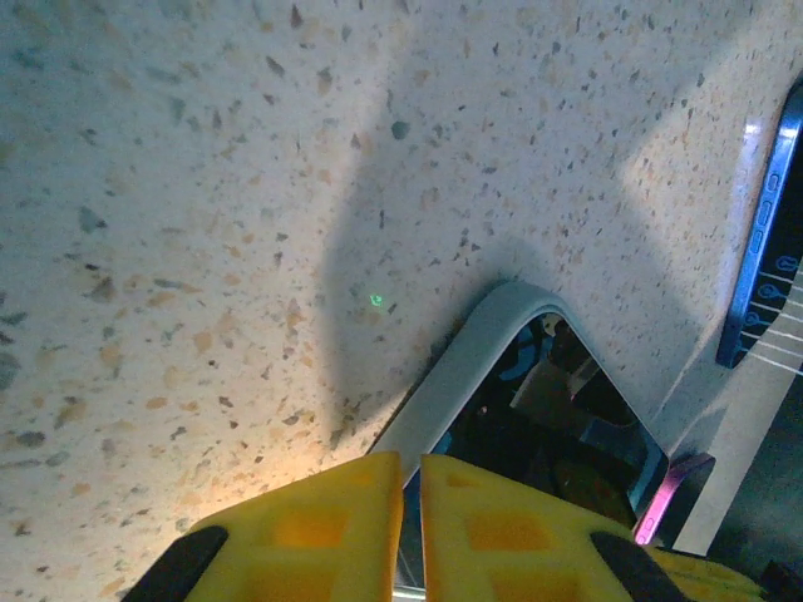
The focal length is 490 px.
jaw tip to the phone at pixel [552, 414] distance (millimetres) = 46
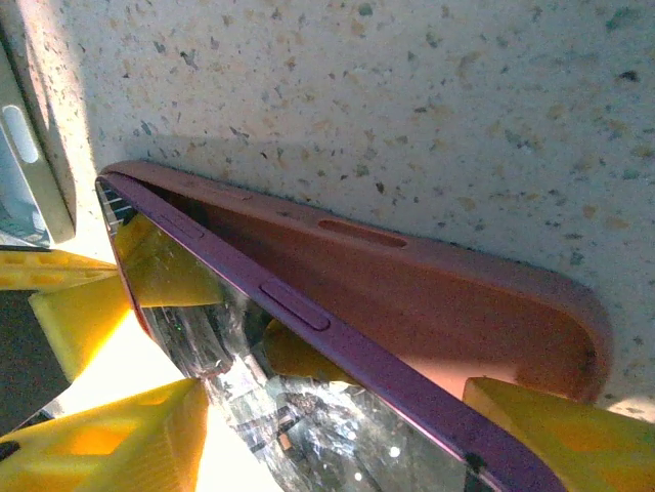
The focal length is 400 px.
jaw tip to the purple phone at pixel [307, 318] distance (millimetres) = 27
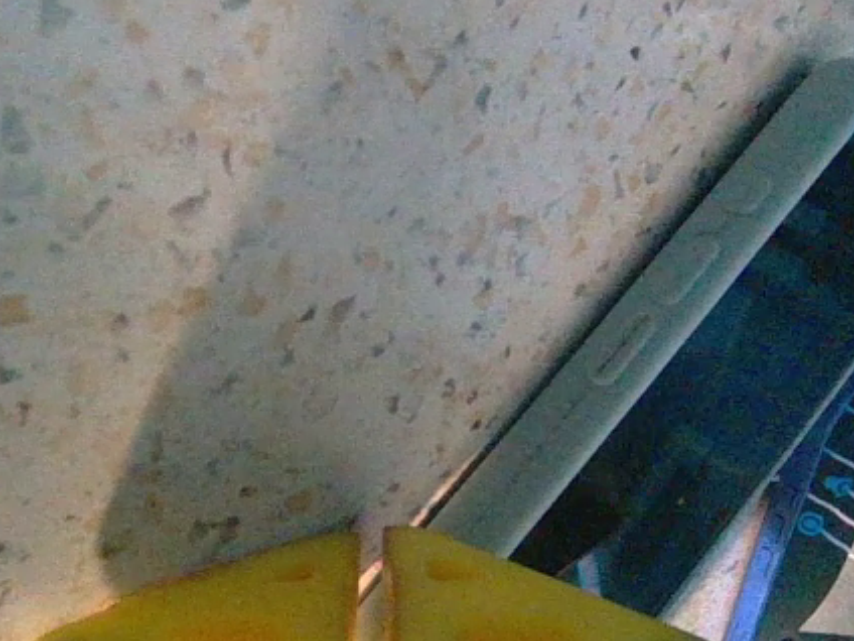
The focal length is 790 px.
jaw tip to the phone at pixel [760, 303] distance (millimetres) = 73
